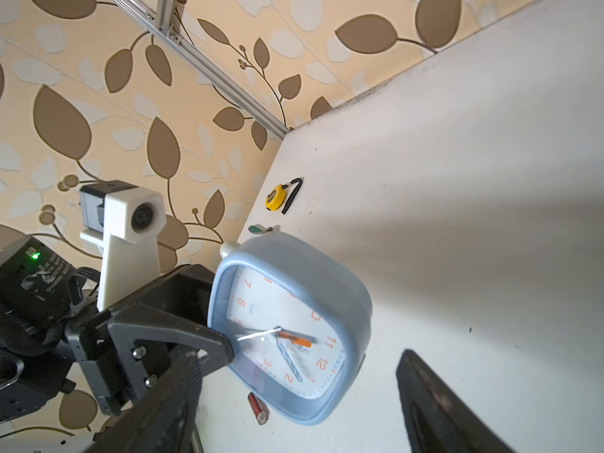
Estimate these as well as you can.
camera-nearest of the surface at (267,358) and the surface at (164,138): The surface at (267,358).
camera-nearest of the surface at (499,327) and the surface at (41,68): The surface at (499,327).
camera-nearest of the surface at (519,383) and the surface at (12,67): The surface at (519,383).
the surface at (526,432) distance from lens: 175 millimetres.
